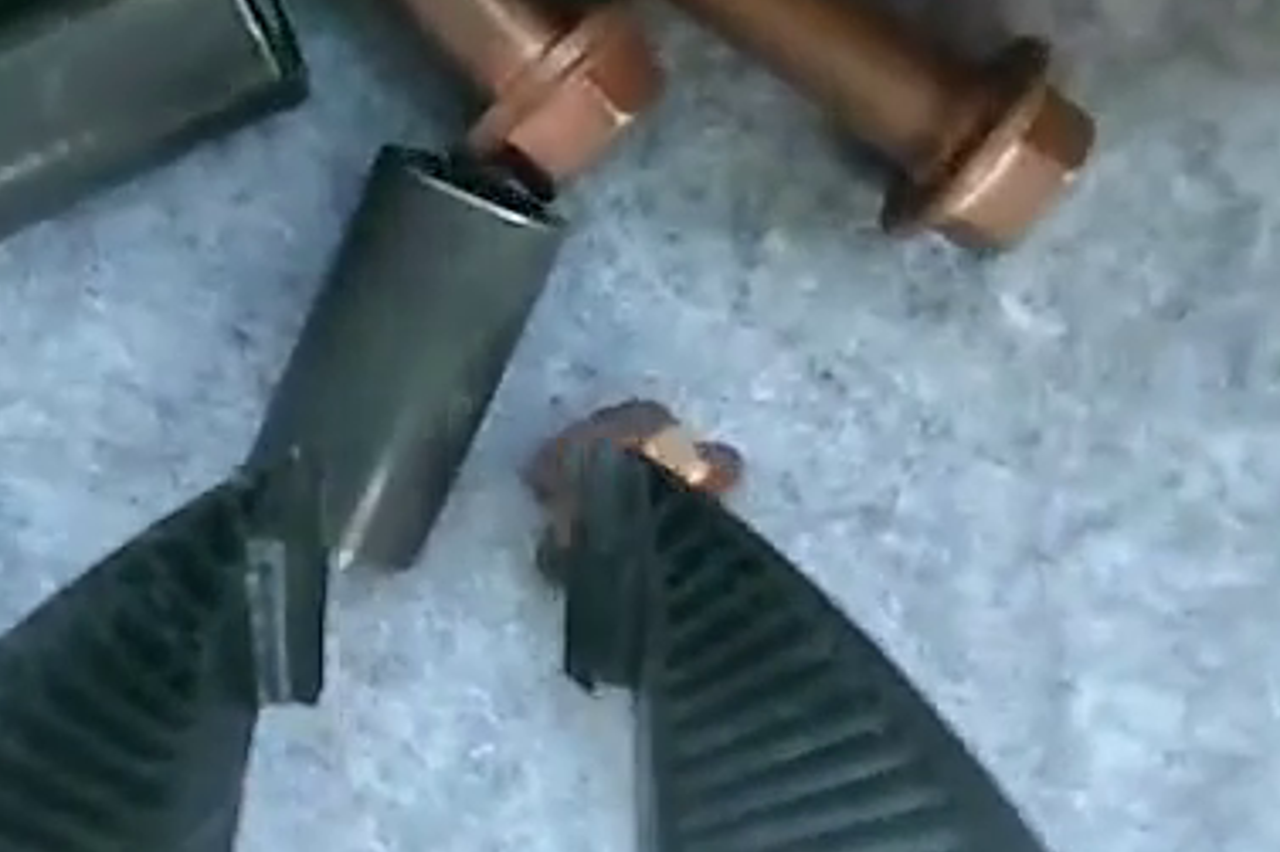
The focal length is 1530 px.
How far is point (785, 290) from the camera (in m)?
0.144
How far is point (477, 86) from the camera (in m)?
0.138
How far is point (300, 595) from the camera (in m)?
0.112
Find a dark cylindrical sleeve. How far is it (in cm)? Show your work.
Location: (409, 341)
Endpoints: (311, 313), (495, 393)
Size in pixels = √((495 − 311)² + (393 − 313)²) = 201 px
Actual size ≈ 1.8 cm
Depth = focal length × actual size / size in pixels = 1530 × 1.8 / 201 = 13.7 cm
